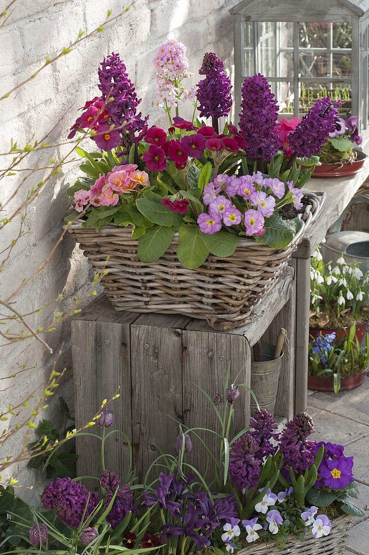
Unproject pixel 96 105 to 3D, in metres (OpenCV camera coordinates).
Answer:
(-0.23, -0.46, 2.01)

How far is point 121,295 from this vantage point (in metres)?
2.17

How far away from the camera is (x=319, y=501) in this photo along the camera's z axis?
7.29 feet

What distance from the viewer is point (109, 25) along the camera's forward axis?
2360mm

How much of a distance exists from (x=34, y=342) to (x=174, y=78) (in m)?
0.88

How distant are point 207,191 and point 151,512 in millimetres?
908

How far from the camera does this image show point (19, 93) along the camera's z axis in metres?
1.92

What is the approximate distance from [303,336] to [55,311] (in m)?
1.00

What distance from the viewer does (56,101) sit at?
6.95 ft

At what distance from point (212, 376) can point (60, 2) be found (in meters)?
1.12

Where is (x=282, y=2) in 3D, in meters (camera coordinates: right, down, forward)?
(0.42, -1.18, 3.23)

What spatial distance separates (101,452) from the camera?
2.25 m

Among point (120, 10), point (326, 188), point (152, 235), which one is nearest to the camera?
point (152, 235)

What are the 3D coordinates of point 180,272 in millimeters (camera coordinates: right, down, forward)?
(-10, -14, 2012)

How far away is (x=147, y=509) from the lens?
2.14m

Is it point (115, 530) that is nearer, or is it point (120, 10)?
point (115, 530)

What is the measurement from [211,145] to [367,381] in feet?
6.13

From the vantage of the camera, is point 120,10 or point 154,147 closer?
point 154,147

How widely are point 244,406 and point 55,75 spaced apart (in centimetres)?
107

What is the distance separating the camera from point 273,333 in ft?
8.75

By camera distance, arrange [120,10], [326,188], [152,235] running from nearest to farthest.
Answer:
[152,235], [120,10], [326,188]

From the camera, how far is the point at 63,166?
2.21 meters

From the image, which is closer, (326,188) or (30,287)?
(30,287)
